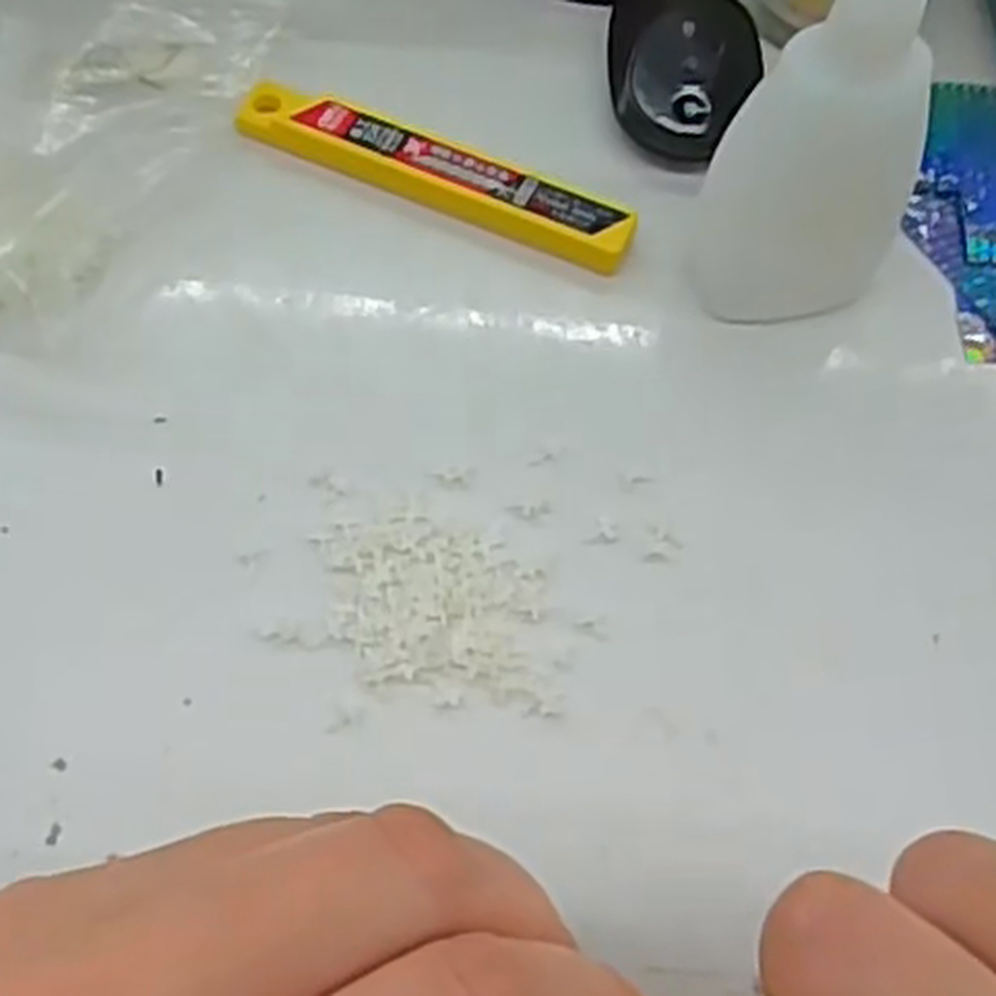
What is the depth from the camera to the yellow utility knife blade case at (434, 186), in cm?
29.4
